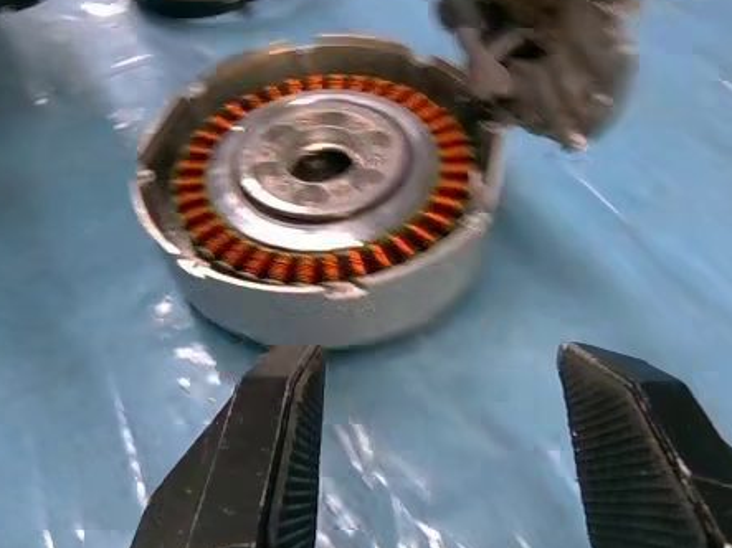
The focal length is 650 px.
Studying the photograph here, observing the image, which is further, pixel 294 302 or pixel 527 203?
pixel 527 203

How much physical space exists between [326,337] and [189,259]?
0.123 feet

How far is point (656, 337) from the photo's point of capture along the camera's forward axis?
0.568 ft

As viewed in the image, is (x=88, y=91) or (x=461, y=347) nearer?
(x=461, y=347)

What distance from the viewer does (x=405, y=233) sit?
15.9cm

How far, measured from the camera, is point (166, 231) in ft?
0.53

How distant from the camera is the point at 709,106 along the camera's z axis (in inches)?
8.79

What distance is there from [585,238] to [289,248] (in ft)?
0.30

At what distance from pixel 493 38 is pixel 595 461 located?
111mm

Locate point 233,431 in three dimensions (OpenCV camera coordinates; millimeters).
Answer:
(-15, 18, 75)

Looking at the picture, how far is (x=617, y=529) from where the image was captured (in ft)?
0.27

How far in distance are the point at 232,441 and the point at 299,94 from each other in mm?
136

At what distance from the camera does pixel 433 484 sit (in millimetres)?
152

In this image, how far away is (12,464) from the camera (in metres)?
0.16

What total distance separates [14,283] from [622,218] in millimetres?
184

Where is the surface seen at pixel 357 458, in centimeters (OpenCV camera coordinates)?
(-0.2, 4.5, 15.7)

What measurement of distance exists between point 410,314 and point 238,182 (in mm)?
56

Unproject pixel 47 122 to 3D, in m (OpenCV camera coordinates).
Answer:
(-0.117, -0.055, 0.241)

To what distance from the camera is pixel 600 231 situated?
0.19m

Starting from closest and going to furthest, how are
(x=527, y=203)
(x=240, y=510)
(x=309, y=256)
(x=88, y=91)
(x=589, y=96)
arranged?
1. (x=240, y=510)
2. (x=589, y=96)
3. (x=309, y=256)
4. (x=527, y=203)
5. (x=88, y=91)

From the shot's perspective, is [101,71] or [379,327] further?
[101,71]

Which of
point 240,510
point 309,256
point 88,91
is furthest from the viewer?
point 88,91

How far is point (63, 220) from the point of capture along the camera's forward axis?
212 mm
